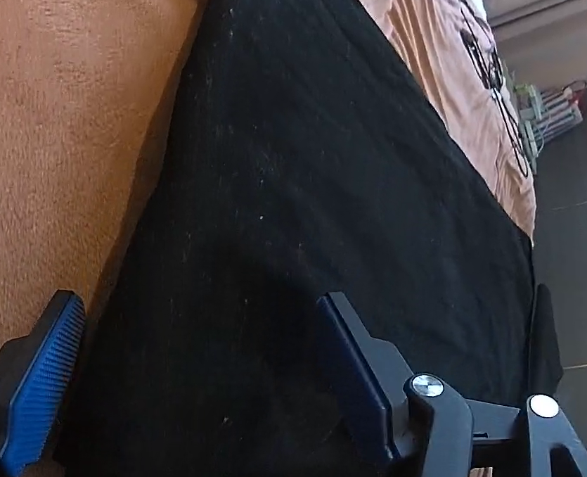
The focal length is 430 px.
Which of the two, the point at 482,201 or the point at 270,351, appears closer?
the point at 270,351

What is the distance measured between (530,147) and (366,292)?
75.01 inches

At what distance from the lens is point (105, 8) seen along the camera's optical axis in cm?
14.0

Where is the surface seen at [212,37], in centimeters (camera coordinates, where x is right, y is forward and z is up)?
(-3.0, 16.0, 8.0)

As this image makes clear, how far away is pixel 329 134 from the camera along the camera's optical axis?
213 millimetres

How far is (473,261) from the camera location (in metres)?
0.370

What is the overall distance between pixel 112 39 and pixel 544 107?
2078 mm

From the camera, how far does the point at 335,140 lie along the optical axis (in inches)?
8.54

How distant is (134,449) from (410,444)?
3.01 inches

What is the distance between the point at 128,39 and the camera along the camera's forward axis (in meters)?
0.148

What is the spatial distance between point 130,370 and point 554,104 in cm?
213.9

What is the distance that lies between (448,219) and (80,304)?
29.5 centimetres

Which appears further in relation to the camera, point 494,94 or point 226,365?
point 494,94

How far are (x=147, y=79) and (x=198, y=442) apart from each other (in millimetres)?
132

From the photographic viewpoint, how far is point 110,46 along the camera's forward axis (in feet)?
0.461

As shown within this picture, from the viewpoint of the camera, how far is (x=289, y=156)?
0.595 ft

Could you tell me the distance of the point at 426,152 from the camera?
32.0 centimetres

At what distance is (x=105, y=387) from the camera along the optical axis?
0.107 m

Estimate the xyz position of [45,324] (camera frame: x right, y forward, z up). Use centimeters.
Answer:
(-5.6, 8.9, -2.2)

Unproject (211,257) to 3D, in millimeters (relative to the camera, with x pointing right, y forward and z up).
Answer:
(-26, 138, -6)

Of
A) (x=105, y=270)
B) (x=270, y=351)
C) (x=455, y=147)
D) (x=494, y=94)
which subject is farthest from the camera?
(x=494, y=94)

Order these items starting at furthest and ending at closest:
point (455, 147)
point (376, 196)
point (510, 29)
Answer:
1. point (510, 29)
2. point (455, 147)
3. point (376, 196)

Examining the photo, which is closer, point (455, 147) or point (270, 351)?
point (270, 351)
